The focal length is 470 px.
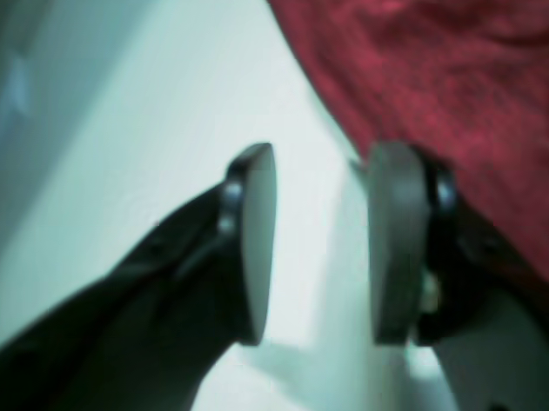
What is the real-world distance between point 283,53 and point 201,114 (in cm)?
5.8

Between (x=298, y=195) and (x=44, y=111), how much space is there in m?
0.313

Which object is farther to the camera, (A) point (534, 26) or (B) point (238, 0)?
(B) point (238, 0)

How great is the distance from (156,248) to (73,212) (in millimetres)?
279

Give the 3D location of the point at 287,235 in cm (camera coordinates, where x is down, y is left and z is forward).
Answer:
(1.1, -0.6, 17.8)

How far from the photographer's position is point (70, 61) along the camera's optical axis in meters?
0.378

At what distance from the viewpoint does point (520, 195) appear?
0.113m

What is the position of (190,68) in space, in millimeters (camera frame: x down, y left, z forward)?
(-69, 41, 245)

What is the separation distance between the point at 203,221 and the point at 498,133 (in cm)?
8.1

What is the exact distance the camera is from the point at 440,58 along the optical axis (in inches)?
5.33

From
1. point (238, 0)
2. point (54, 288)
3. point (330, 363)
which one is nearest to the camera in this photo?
point (330, 363)

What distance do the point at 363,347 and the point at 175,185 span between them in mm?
134

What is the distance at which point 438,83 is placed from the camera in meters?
0.135

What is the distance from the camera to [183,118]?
0.800 ft

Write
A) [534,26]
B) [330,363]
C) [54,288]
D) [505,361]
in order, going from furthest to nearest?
1. [54,288]
2. [330,363]
3. [534,26]
4. [505,361]

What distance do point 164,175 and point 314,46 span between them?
0.373 feet

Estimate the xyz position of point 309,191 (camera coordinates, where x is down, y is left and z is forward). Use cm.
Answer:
(-0.5, -1.3, 17.3)

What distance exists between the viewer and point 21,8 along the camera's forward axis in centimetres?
48.5

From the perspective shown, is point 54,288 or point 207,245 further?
point 54,288

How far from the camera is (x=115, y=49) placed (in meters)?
0.316

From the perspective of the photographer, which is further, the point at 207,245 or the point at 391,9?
the point at 391,9

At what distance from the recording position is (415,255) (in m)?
0.082

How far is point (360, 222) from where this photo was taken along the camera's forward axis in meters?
0.152
